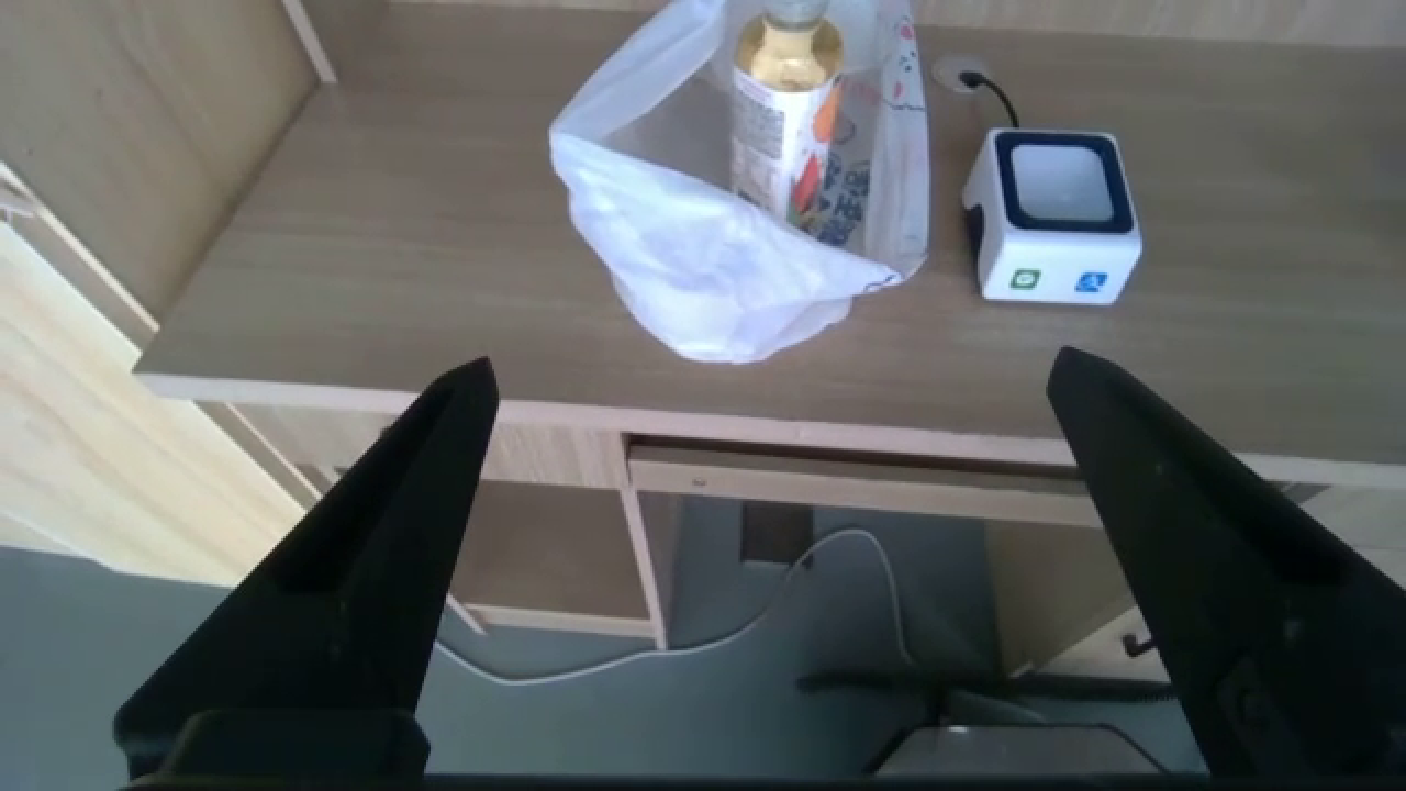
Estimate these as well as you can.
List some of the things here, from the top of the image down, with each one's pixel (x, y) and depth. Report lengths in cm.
- beverage bottle: [789, 60]; 44.9 cm
- white plastic bag: [642, 148]; 43.5 cm

